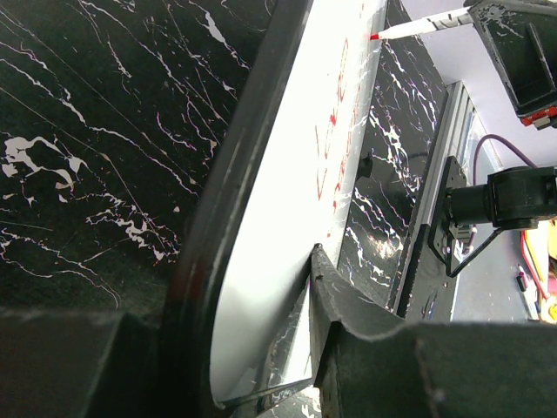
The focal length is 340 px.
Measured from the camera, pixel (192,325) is 6.4 cm away.
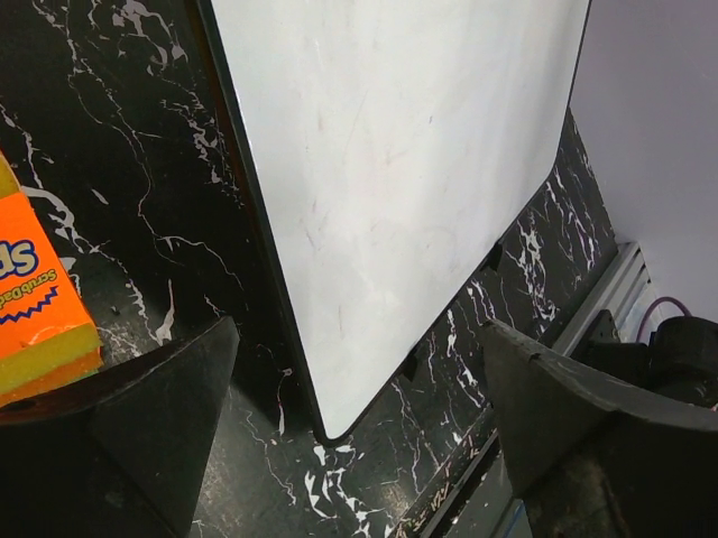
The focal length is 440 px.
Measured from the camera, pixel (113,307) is 22.6 cm away.
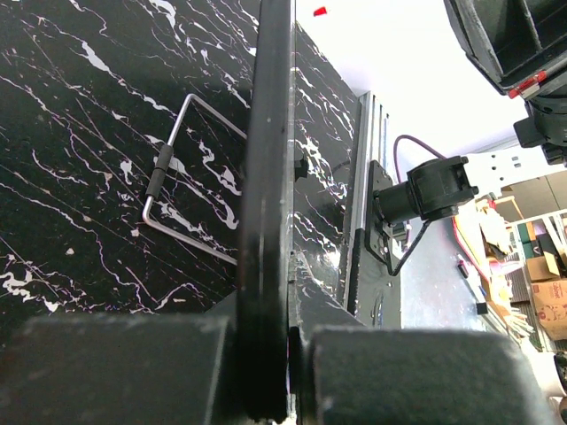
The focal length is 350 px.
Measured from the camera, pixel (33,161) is 23.4 cm away.
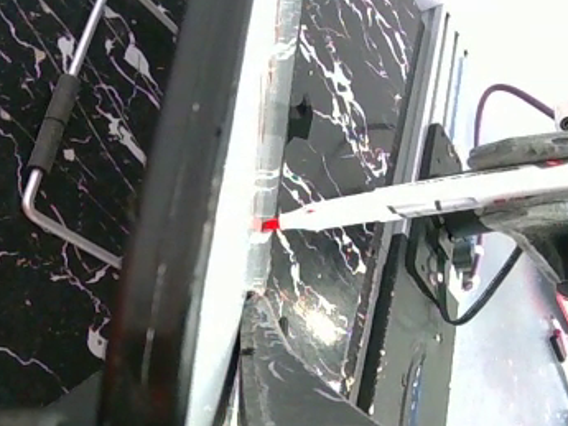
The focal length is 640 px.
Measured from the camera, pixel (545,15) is 82.9 cm away.
